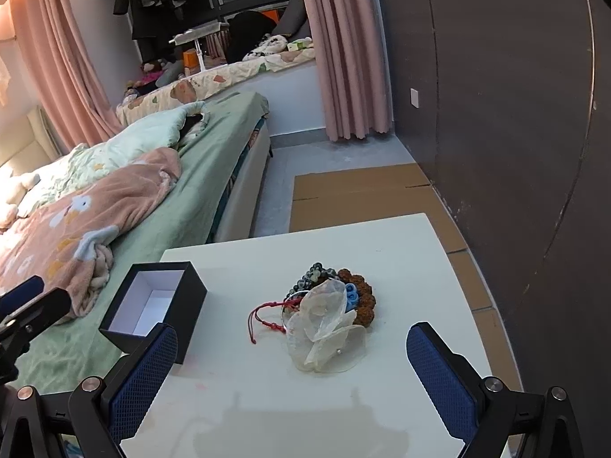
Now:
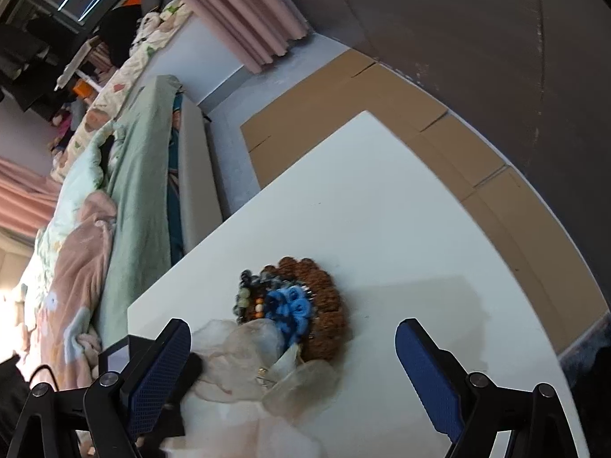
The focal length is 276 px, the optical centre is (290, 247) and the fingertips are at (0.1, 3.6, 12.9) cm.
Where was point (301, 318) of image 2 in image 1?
[351, 303]
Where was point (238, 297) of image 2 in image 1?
[310, 275]
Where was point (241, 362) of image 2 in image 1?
[315, 309]
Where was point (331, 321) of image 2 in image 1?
[367, 312]
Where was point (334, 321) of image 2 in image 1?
[369, 313]
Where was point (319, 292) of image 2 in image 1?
[364, 294]
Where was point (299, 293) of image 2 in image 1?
[354, 288]
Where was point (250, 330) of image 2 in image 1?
[328, 288]
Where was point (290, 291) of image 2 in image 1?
[348, 285]
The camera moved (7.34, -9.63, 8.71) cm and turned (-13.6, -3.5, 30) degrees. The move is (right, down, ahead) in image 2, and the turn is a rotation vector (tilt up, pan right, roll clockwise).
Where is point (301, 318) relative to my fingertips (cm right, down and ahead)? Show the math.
Same point in image 1: (351, 303)
Lens distortion: small
Corrected for the turn = (351, 303) rotated by (13.6, 3.5, -30) degrees = (371, 197)
Shift in y = 197 - 318 = -121 px
Pixels from centre = 197 - 247 = -50 px
Depth = (focal length · move down - pixels from centre · move ahead) / shift = (276 · (-9.63) - (-50) · 8.71) / (-121) = (-2657.88 - (-435.5)) / (-121) = -2222.38 / (-121) = 18.4 cm
Right of the camera = (x - centre x) · depth / focal length = (301 - 290) · 18.4 / 276 = 0.7 cm
Down from the camera = (y - centre y) · depth / focal length = (318 - 247) · 18.4 / 276 = 4.7 cm
From the fingertips = (right, down, depth) - fingertips = (0.7, 4.7, 18.4) - (0.1, 3.6, 12.9) = (0.6, 1.1, 5.5) cm
Between the fingers? no
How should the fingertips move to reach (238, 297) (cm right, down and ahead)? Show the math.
Same point in image 1: (310, 275)
Lens distortion: small
Corrected for the turn = (310, 275) rotated by (13.6, 3.5, -30) degrees = (321, 194)
Shift in y = 194 - 297 = -103 px
Pixels from centre = 194 - 247 = -53 px
Depth = (focal length · move down - pixels from centre · move ahead) / shift = (276 · (-9.63) - (-53) · 8.71) / (-103) = (-2657.88 - (-461.63)) / (-103) = -2196.25 / (-103) = 21.3 cm
Right of the camera = (x - centre x) · depth / focal length = (238 - 290) · 21.3 / 276 = -4.0 cm
Down from the camera = (y - centre y) · depth / focal length = (297 - 247) · 21.3 / 276 = 3.9 cm
From the fingertips = (right, down, depth) - fingertips = (-4.0, 3.9, 21.3) - (0.1, 3.6, 12.9) = (-4.1, 0.3, 8.4) cm
Between the fingers? no
